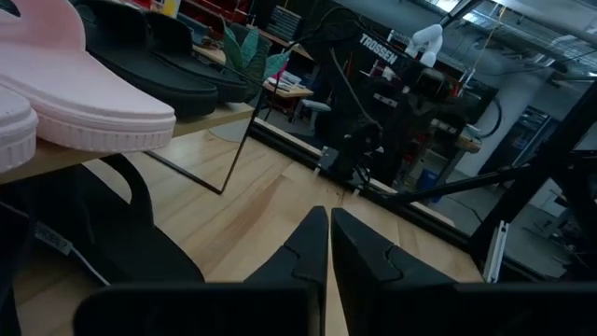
Question: Please report the distance between the fingertips and the pink slide at (17, 115). In centimetres, please. Round it. Write numbers in words.
Answer: thirteen centimetres

